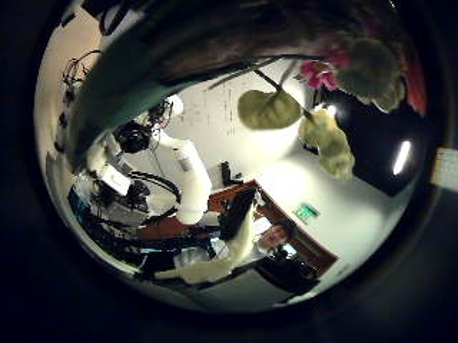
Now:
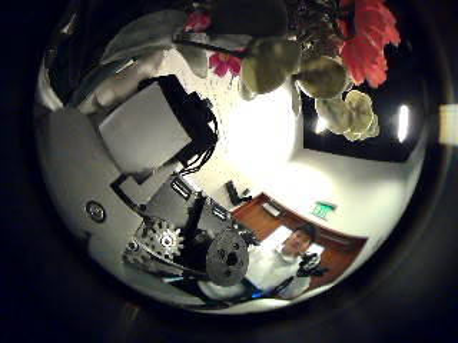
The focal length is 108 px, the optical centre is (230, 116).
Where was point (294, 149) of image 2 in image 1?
[293, 147]
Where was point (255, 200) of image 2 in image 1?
[245, 186]
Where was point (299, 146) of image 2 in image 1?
[299, 146]
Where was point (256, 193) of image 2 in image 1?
[248, 179]
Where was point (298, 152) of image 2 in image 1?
[297, 150]
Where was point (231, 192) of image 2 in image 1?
[224, 172]
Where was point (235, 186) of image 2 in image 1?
[230, 168]
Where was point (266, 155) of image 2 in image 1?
[267, 145]
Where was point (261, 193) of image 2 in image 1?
[252, 180]
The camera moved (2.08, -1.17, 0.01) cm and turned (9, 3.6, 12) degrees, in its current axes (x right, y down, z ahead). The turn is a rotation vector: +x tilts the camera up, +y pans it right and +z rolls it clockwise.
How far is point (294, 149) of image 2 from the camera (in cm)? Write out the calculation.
In image 1: (293, 147)
Lens distortion: too large to triangulate
Estimated depth: about 203.5 cm
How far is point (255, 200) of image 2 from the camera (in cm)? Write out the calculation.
In image 1: (245, 186)
Lens distortion: too large to triangulate
Estimated depth: about 136.0 cm
